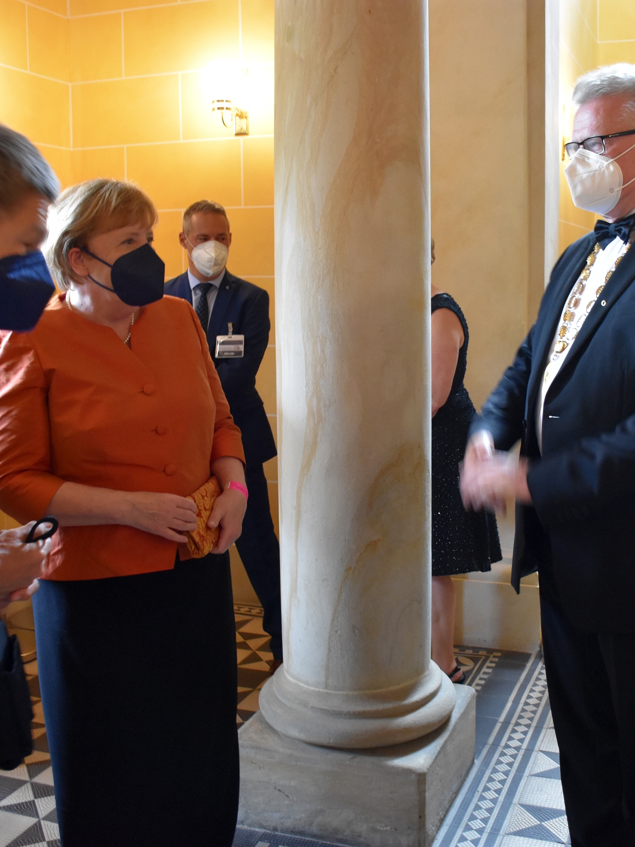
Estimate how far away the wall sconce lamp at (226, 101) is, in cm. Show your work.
Endpoints: (233, 61), (235, 135)
Actual size ≈ 38.1 cm
Apparent size = √((235 - 233)² + (135 - 61)²) = 74 px
Focal length ≈ 890 px
Depth = focal length · actual size / apparent size = 890 · 38.1 / 74 = 458.2 cm
